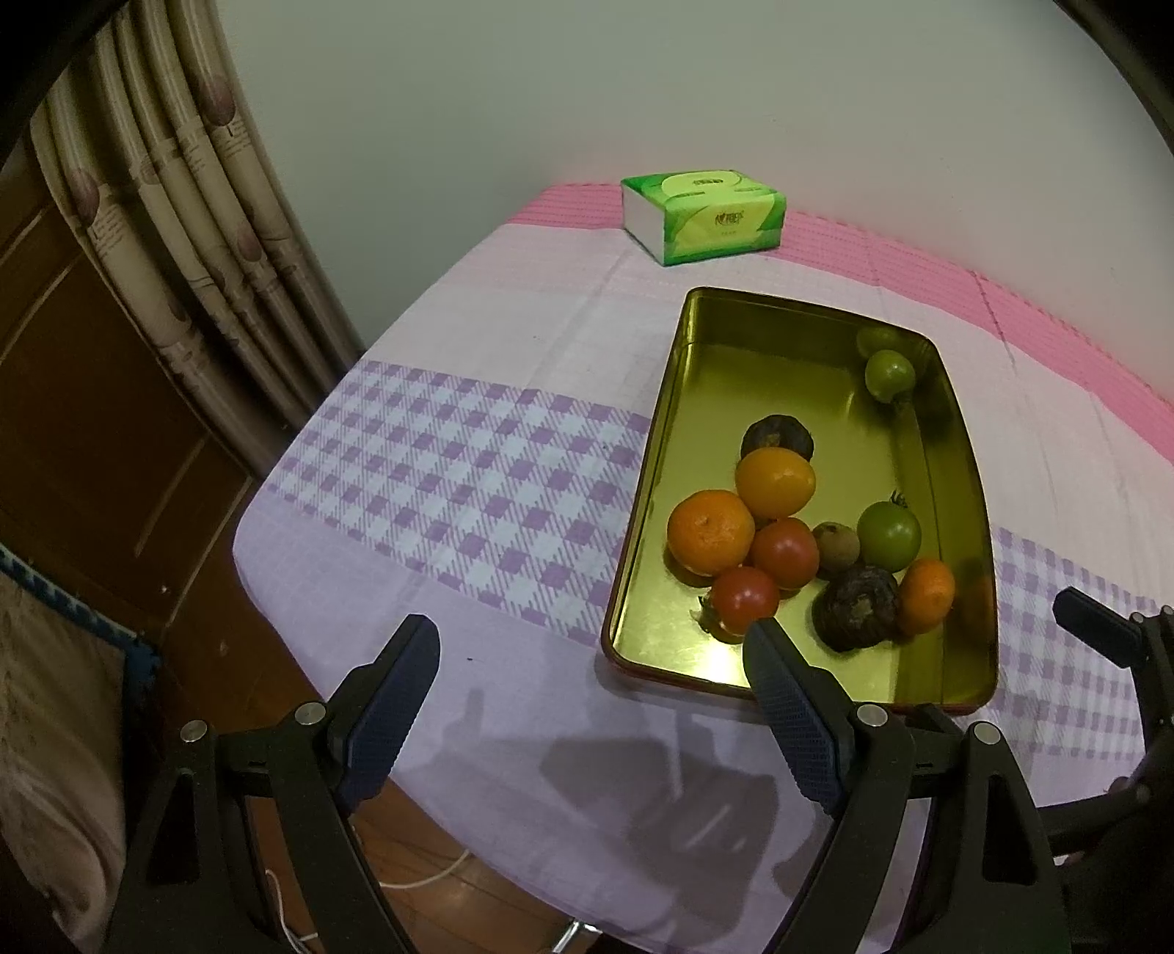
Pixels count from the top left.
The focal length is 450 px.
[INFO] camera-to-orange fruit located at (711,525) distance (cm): 19.3
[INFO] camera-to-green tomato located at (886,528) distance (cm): 18.4
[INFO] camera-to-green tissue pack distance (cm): 32.5
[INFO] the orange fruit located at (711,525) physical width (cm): 4.0
